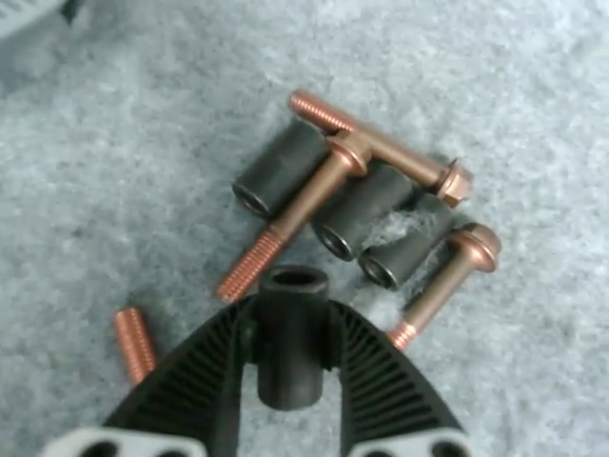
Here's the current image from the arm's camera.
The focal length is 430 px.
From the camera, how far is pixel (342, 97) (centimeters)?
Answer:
About 17.5 cm.
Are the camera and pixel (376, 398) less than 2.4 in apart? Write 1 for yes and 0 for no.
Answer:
0
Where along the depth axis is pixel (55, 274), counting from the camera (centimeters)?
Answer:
About 14.0 cm.
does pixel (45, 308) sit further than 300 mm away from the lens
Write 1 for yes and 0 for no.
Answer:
0
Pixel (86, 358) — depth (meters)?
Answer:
About 0.135 m.
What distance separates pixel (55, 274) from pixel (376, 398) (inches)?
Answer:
About 4.4 in.
